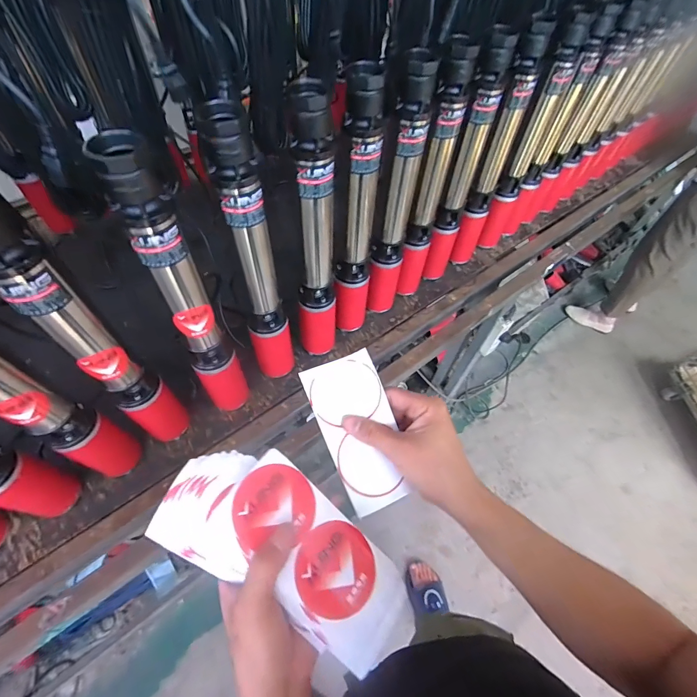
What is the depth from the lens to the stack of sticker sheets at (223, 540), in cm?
30.0
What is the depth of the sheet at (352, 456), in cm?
34.0
